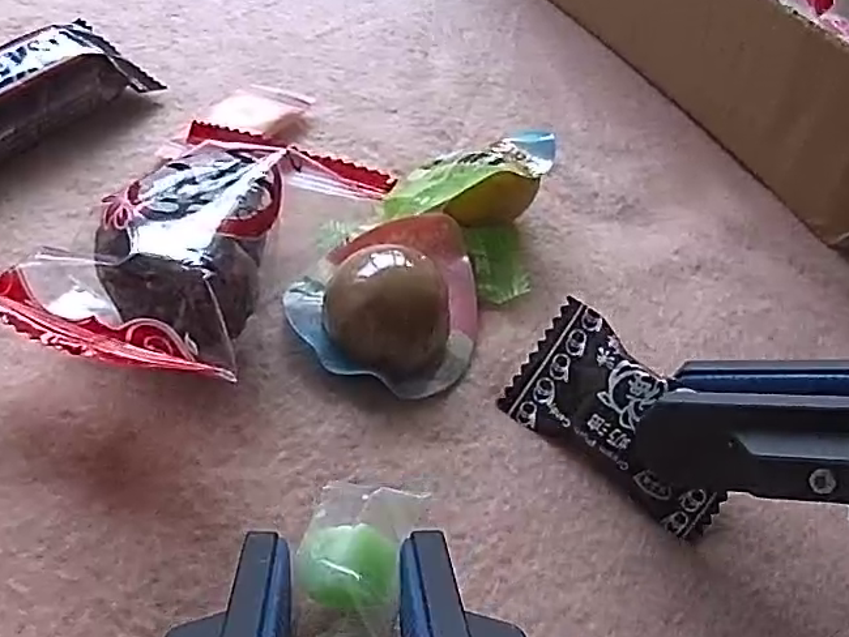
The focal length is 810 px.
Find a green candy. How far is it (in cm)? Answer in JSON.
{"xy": [348, 563], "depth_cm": 11.8}
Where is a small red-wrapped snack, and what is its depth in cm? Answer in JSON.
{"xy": [166, 291], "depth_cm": 14.2}
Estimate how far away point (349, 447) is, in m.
0.150
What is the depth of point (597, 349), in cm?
15.7
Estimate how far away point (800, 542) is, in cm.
15.4
